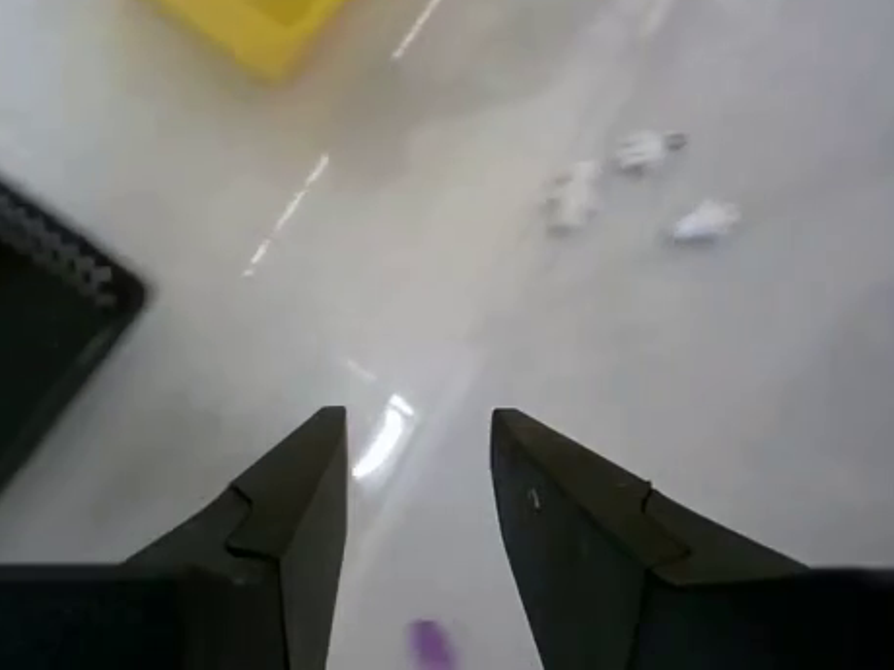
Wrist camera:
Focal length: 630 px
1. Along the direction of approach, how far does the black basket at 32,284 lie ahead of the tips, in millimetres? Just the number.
138
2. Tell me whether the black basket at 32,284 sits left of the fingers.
yes
